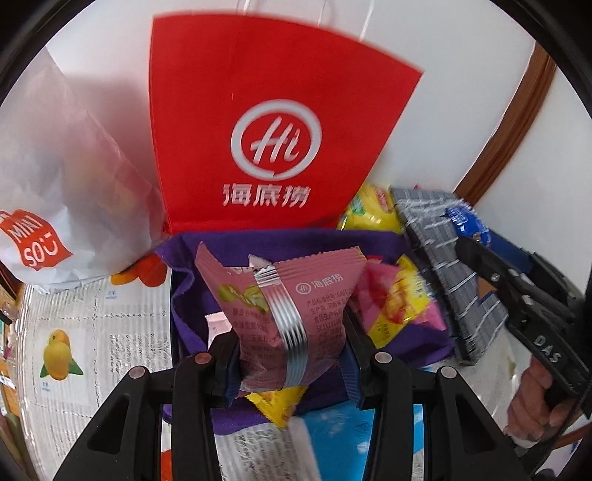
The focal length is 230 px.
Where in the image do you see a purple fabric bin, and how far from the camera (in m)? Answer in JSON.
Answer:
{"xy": [229, 244], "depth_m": 0.268}

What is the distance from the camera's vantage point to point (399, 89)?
148mm

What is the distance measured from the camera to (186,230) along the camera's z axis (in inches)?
9.73

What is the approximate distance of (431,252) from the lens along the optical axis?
305mm

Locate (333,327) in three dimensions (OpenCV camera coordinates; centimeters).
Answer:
(1.7, 2.8, 8.6)

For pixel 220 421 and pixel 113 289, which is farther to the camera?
pixel 113 289

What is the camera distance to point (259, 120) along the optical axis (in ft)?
0.544

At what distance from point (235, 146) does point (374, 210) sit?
25.5 centimetres

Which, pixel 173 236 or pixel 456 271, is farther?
pixel 456 271

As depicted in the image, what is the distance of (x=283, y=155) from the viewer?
0.659 ft

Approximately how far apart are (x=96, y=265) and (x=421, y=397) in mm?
296

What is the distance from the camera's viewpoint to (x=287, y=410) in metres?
0.153

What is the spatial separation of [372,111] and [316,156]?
7.2cm

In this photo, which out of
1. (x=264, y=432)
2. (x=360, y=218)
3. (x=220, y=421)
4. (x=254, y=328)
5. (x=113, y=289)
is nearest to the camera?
(x=254, y=328)

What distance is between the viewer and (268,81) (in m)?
0.136

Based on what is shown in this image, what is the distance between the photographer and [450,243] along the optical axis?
38.2 centimetres

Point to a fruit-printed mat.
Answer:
[92,333]

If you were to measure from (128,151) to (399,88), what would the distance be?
32.2 cm

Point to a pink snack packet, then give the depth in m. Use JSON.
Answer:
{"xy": [289, 319], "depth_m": 0.080}

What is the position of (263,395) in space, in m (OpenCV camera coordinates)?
(-0.025, 0.118, 0.168)
